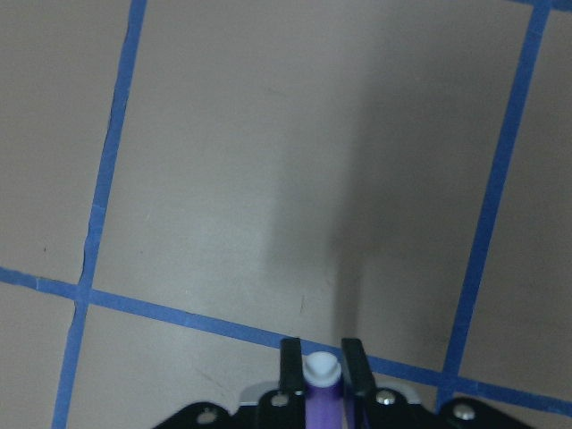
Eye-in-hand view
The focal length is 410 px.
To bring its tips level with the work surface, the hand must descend 10.5 centimetres.
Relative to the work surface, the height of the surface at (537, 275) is 0.0 centimetres.
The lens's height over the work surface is 26.2 centimetres.
